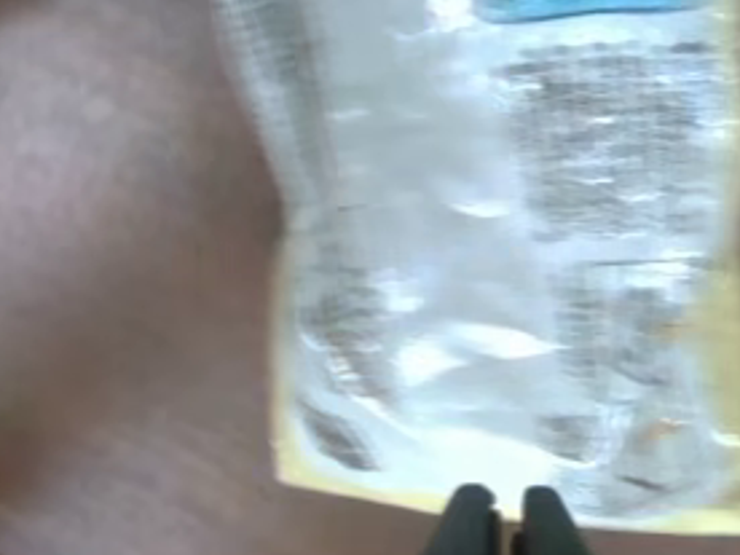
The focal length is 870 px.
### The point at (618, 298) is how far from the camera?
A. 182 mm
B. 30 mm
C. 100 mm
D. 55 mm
A

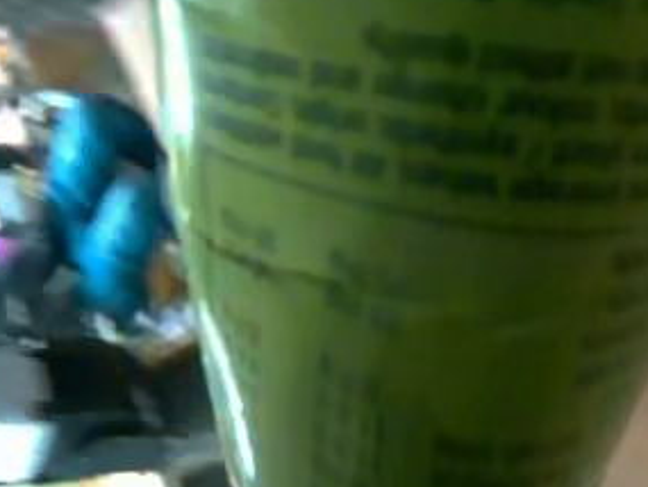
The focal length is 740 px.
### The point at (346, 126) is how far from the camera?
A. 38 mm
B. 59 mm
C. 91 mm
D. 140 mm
B

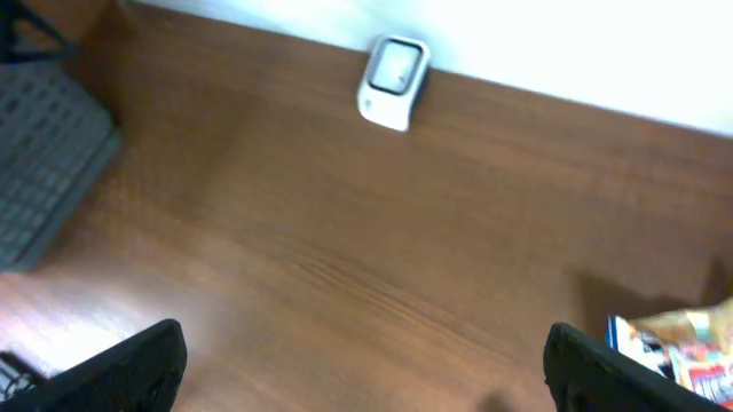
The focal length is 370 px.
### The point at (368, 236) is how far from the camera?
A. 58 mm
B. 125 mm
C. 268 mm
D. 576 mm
D

